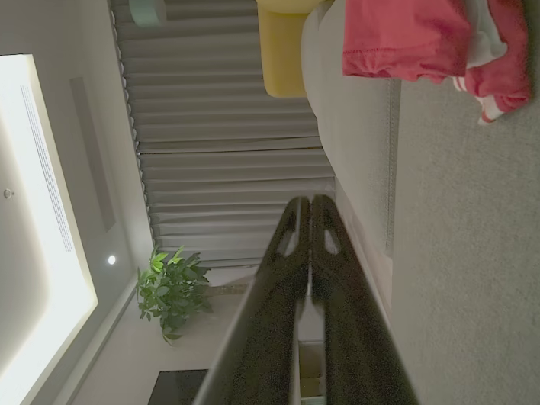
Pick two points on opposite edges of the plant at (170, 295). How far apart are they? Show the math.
True span: about 59.3 cm
Opposite edges: (138, 300), (205, 290)
Span in pixels = sqrt((205 - 138)^2 + (300 - 290)^2) = 68 px
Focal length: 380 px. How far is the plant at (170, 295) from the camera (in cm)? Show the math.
Depth = focal length * true span / span in pixels = 380 * 59.3 / 68 = 331.4 cm
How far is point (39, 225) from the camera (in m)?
2.695
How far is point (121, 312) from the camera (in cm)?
361.4
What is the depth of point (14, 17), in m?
2.512
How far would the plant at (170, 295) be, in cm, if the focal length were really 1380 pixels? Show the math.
Depth = focal length * true span / span in pixels = 1380 * 59.3 / 68 = 1203.4 cm
